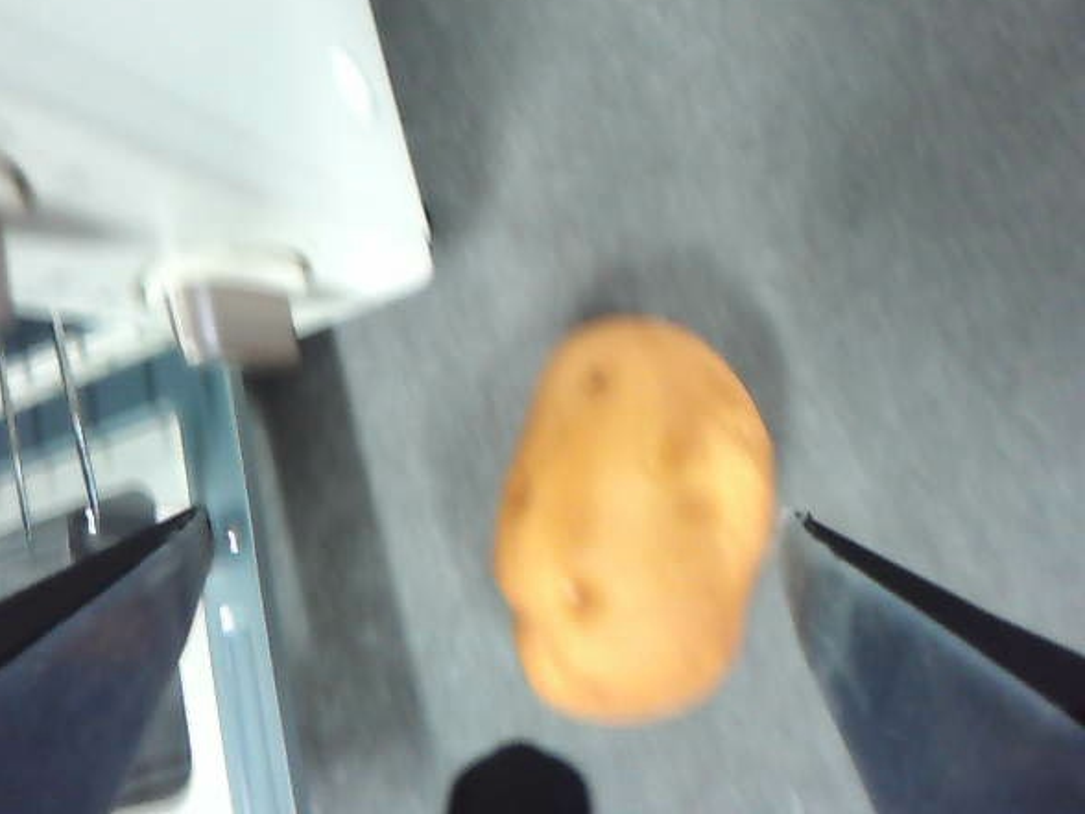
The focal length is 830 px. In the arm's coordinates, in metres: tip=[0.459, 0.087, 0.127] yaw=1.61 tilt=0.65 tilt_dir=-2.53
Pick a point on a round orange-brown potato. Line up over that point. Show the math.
Round orange-brown potato: at (637, 510)
Spot straight below the gripper: (603, 524)
Error right in the picture ≈ 0.007 m
Error up in the picture ≈ 0.004 m
Picture right, in the arm's axes = (cos(yaw), sin(yaw)) = (cos(1.61), sin(1.61)) = (-0.039, 0.999)
Picture up, in the arm's axes = (-sin(yaw), cos(yaw)) = (-0.999, -0.039)
Move = error right × picture right + error up × picture up = 0.007 × (-0.039, 0.999) + 0.004 × (-0.999, -0.039) = (-0.004, 0.007) m
Goal = tip + move = (0.459, 0.087) + (-0.004, 0.007) = (0.455, 0.094) m
Length of the move = √((-0.004)² + 0.007²) = 0.008 m
Lined up before moving (within 0.02 m)? 0.008 < 0.02, so yes
